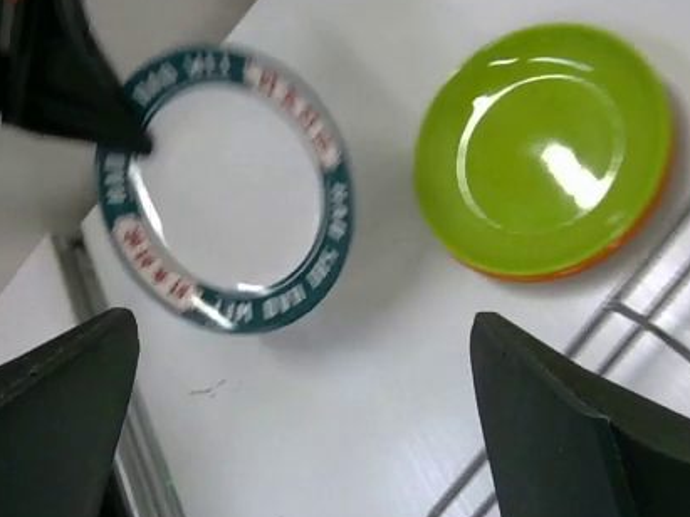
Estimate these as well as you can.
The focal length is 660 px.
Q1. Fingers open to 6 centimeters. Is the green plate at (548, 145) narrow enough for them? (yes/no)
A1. no

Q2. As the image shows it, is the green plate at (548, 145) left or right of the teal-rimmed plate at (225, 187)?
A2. right

